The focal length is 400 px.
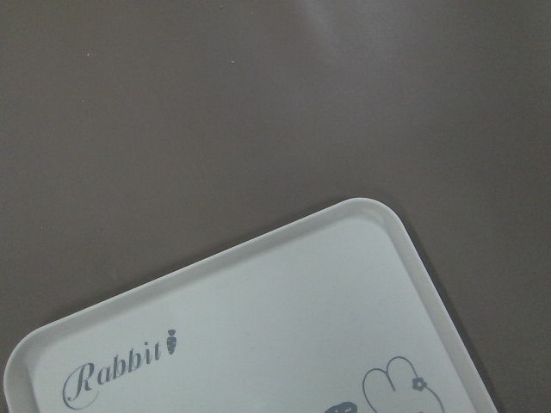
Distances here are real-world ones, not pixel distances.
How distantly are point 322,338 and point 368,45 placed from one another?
256 mm

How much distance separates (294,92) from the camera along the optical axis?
345 mm

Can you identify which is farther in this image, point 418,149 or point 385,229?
point 418,149

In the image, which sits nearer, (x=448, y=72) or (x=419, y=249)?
(x=419, y=249)

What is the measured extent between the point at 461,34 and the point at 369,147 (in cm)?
14.5

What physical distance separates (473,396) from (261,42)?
0.330 m

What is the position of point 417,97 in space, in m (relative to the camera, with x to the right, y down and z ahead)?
(0.123, -0.097, 0.350)

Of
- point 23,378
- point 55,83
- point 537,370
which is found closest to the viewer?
point 23,378

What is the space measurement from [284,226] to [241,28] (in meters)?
0.185

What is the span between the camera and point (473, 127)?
34.6 centimetres

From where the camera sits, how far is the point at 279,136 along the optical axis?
335 millimetres

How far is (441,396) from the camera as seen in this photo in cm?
29.0

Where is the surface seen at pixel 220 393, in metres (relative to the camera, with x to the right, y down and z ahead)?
(-0.039, 0.131, 0.285)

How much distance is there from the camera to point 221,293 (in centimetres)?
30.2

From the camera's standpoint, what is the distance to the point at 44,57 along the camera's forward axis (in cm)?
34.1

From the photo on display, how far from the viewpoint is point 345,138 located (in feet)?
1.107

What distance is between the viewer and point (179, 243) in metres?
0.310

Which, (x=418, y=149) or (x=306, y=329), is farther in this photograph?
(x=418, y=149)

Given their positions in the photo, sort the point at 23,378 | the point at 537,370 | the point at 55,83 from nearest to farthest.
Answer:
1. the point at 23,378
2. the point at 537,370
3. the point at 55,83

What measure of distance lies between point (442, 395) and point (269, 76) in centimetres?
28.7

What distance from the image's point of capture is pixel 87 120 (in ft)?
1.083

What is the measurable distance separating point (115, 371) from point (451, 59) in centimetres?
37.8

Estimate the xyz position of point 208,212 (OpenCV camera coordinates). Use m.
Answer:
(-0.053, 0.003, 0.317)
